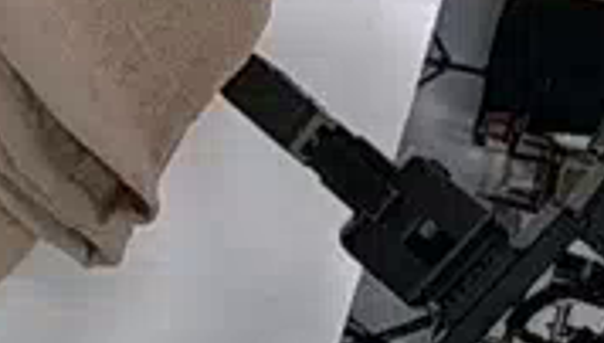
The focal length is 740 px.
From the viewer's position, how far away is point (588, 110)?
427.8 centimetres

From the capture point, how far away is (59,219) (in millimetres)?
295

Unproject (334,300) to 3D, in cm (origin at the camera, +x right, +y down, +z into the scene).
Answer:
(2.7, 12.2, 73.8)

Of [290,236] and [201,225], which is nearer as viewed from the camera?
[201,225]

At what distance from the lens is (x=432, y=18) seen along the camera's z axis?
774 millimetres

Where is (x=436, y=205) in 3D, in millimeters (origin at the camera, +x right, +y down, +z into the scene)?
(57, 14, 343)

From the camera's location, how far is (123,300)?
1.338ft

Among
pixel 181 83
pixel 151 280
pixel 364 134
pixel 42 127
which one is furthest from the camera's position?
pixel 364 134

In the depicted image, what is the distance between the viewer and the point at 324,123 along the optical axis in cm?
36.4

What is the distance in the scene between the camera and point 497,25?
4514 millimetres

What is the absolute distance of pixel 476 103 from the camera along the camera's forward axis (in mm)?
4748

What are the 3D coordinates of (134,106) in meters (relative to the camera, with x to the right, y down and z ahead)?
(-0.072, -0.027, 0.308)

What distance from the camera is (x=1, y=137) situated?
0.255 m

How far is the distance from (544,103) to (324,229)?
153.96 inches

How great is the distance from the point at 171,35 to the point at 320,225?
0.360m

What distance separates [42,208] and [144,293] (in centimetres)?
14.8

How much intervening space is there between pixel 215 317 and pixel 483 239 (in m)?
0.230

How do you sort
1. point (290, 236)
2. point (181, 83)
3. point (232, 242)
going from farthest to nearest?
1. point (290, 236)
2. point (232, 242)
3. point (181, 83)

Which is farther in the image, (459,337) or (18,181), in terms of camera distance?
(459,337)

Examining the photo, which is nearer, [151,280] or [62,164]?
[62,164]

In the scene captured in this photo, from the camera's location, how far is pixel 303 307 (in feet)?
2.201

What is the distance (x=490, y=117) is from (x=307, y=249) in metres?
4.297

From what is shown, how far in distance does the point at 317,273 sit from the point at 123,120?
1.319 feet
